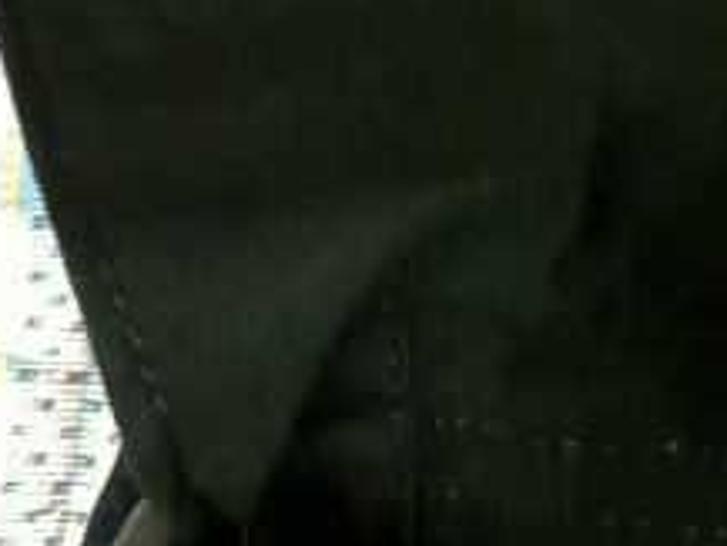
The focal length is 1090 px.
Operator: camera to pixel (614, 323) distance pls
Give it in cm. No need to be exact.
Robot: 20 cm
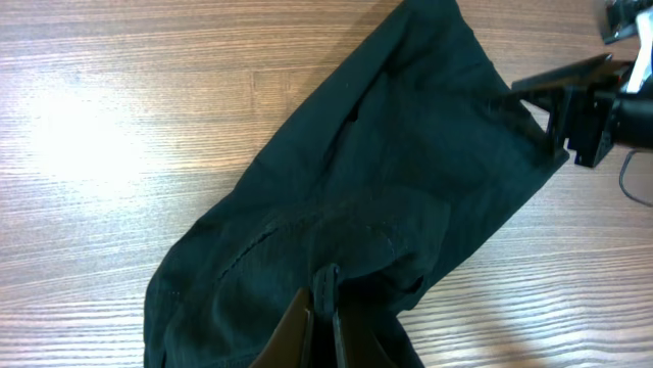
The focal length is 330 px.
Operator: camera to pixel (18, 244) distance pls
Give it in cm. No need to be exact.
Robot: 31 cm
